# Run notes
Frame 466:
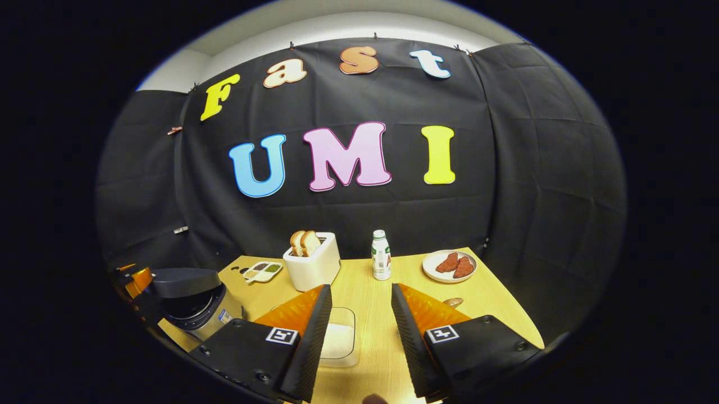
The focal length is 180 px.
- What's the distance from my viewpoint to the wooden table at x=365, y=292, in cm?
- Roughly 52.1 centimetres from the viewpoint.
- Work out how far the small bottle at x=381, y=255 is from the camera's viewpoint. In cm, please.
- It's roughly 54.9 centimetres from the lens.
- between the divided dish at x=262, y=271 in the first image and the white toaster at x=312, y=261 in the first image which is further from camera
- It would be the divided dish.
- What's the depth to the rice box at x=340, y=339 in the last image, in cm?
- Depth: 31.2 centimetres.
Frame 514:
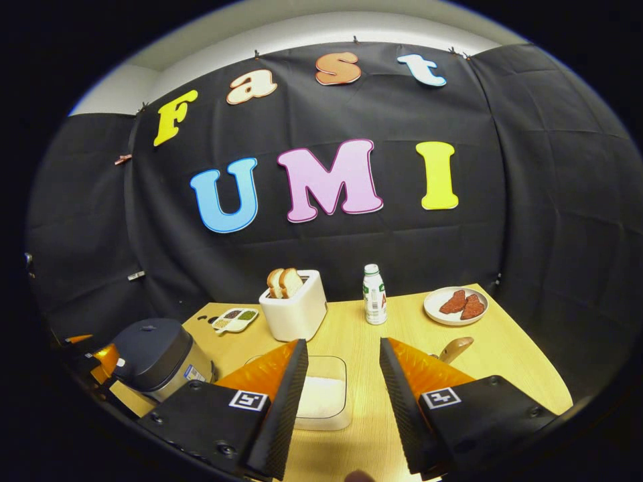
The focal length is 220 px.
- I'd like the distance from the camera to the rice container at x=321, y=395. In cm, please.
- The camera is 32.1 centimetres from the rice container at x=321, y=395.
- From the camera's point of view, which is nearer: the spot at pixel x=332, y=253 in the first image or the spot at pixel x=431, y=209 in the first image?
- The spot at pixel x=332, y=253 in the first image is in front.
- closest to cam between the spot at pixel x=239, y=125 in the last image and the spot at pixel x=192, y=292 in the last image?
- Closer: the spot at pixel x=239, y=125 in the last image
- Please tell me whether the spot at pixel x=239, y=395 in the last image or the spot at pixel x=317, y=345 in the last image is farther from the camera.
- The spot at pixel x=317, y=345 in the last image is farther.
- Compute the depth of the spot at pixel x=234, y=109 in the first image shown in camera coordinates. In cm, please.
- It's 64.8 centimetres away.
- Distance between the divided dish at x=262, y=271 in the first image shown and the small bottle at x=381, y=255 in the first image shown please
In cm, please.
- Looks like 49.5 centimetres.
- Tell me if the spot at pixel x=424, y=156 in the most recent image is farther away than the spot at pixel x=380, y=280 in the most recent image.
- yes
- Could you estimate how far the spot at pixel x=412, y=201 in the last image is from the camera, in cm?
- Roughly 74.2 centimetres from the viewpoint.
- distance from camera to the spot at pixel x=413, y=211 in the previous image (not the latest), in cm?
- About 79.7 centimetres.
